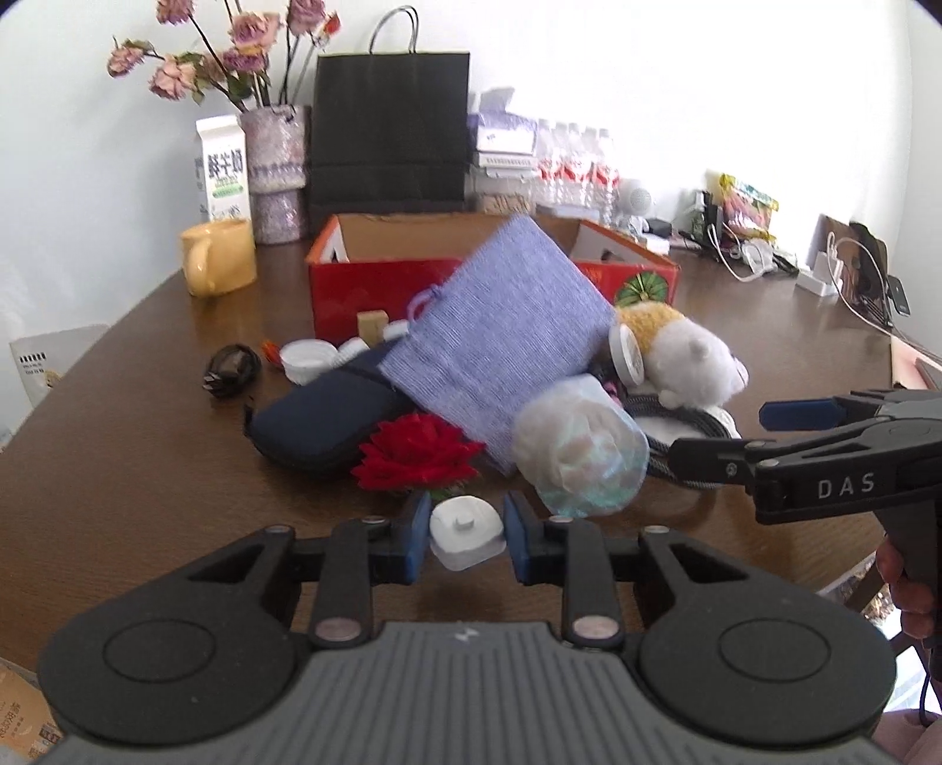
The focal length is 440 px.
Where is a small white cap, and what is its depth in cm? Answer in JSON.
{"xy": [467, 531], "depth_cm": 12.7}
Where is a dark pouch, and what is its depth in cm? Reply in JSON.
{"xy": [321, 419], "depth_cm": 21.7}
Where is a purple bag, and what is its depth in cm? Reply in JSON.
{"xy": [507, 336], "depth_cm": 24.3}
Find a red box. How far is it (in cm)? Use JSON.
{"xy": [377, 286], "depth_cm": 32.3}
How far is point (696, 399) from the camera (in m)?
0.240
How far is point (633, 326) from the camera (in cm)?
28.8
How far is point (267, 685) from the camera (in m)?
0.043
